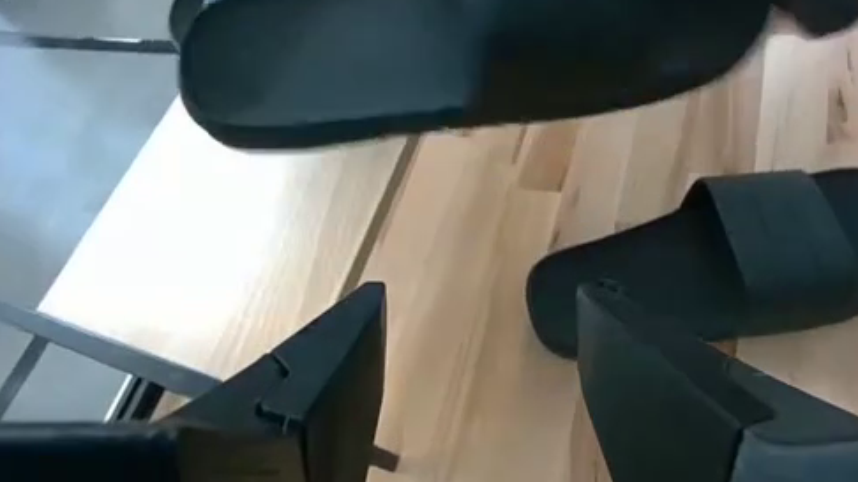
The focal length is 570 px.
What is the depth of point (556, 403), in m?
0.384
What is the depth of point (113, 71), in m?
2.396
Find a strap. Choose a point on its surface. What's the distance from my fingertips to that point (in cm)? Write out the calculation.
Where the fingertips would meet: pixel (491, 313), depth ~ 11.0 cm
Strap: pixel (793, 253), depth ~ 32.8 cm
Ahead = object depth - fingertip depth = 32.8 - 11.0 = 21.8 cm
Right of the fingertips ~ 19.5 cm
Down from the fingertips ~ 0.4 cm
Distance = sqrt(ahead**2 + right**2 + down**2) = sqrt(21.8**2 + 19.5**2 + 0.4**2) = 29.3 cm
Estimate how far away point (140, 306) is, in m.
0.532
